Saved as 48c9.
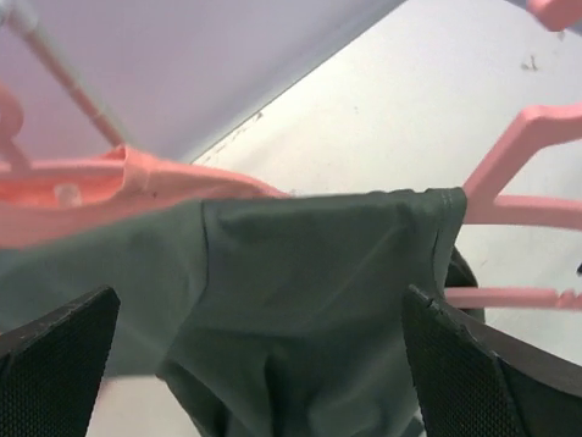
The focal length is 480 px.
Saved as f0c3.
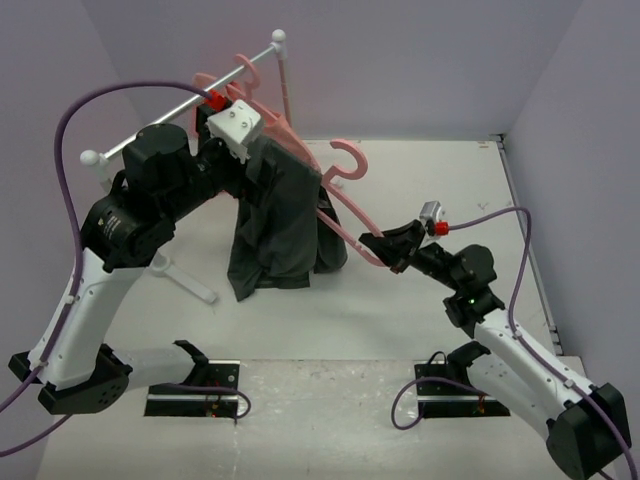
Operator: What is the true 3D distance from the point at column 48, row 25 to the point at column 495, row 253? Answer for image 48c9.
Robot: 60.6 centimetres
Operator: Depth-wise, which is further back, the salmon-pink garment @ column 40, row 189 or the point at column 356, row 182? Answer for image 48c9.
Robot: the point at column 356, row 182
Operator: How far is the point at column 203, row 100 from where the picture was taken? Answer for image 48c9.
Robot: 75.4 centimetres
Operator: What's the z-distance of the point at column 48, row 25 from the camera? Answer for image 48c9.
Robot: 54.3 centimetres
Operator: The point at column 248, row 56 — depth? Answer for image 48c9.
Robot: 75.7 centimetres
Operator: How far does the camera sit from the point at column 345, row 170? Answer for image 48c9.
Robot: 71.3 centimetres
